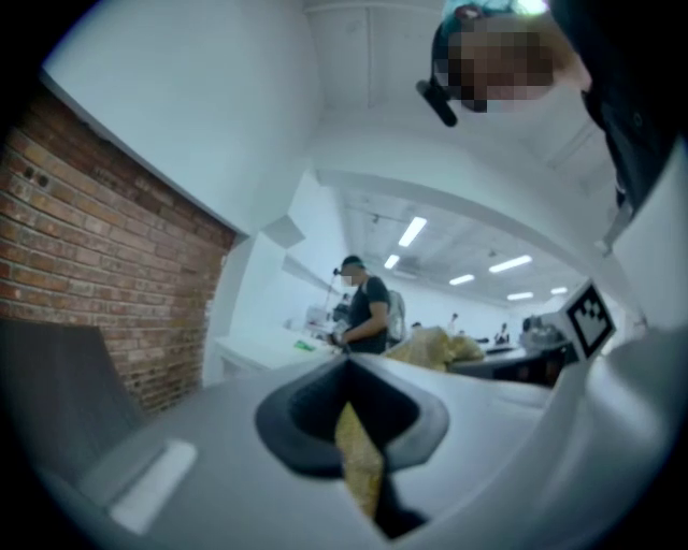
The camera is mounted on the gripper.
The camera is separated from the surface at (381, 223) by 367.1 cm.
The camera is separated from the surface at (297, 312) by 236.4 cm.
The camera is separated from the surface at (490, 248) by 311.8 cm.
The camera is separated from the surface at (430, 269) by 509.0 cm.
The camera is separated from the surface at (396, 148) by 115.8 cm.
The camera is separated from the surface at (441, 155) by 112.9 cm.
